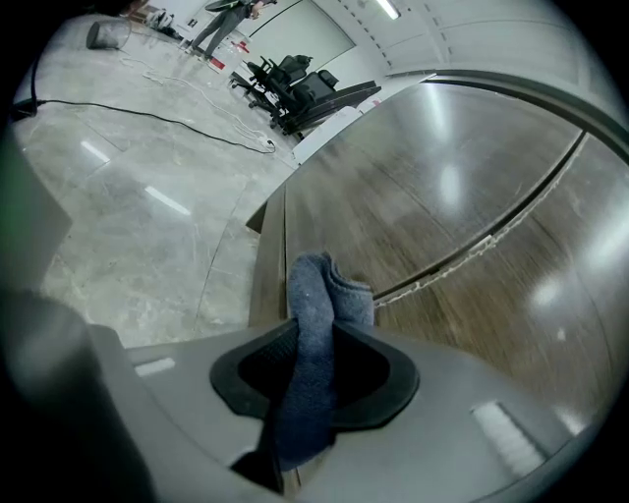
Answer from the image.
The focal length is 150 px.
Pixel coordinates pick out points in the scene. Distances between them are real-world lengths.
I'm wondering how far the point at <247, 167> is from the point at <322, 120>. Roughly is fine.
2120 millimetres
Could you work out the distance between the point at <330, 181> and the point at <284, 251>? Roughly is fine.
134 millimetres
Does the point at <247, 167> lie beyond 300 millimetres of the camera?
Yep
